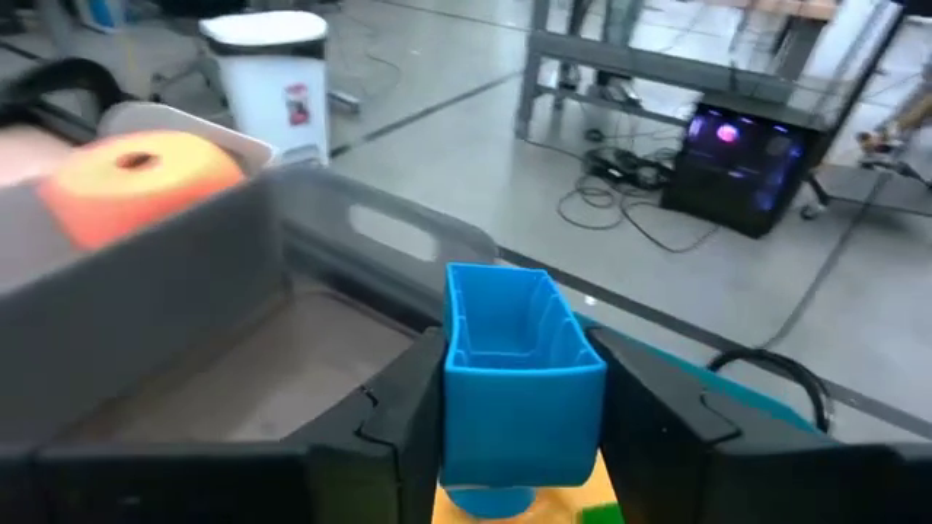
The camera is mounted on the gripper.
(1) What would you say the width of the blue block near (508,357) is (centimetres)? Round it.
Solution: Around 3 centimetres, I'd say.
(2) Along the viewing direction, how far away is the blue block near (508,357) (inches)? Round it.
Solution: The blue block near (508,357) sits about 5 inches away.
